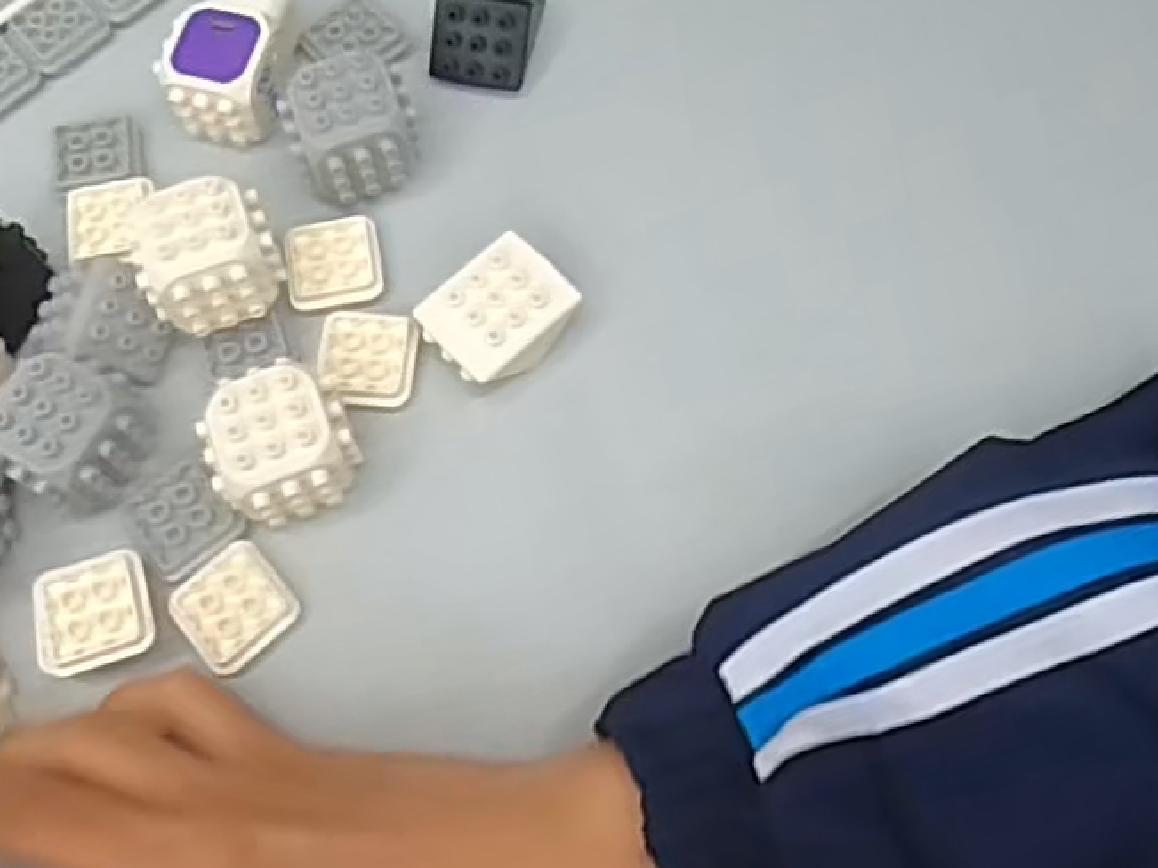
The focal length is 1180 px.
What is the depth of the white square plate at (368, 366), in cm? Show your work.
Opposite edges: (315, 360), (417, 360)
Real size ≈ 2.9 cm
Apparent size = 417 − 315 = 102 px
Depth = focal length × real size / apparent size = 1180 × 2.9 / 102 = 33.5 cm
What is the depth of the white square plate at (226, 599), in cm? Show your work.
Opposite edges: (190, 646), (279, 572)
Real size ≈ 3.0 cm
Apparent size = √((279 − 190)² + (646 − 572)²) = 116 px
Depth = focal length × real size / apparent size = 1180 × 3.0 / 116 = 30.5 cm
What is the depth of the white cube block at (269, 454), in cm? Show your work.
Opposite edges: (251, 370), (306, 519)
Real size ≈ 4.2 cm
Apparent size = √((306 − 251)² + (519 − 370)²) = 159 px
Depth = focal length × real size / apparent size = 1180 × 4.2 / 159 = 31.2 cm
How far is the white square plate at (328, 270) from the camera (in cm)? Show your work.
Opposite edges: (286, 273), (382, 256)
Real size ≈ 2.9 cm
Apparent size = √((382 − 286)² + (273 − 256)²) = 97 px
Depth = focal length × real size / apparent size = 1180 × 2.9 / 97 = 35.3 cm
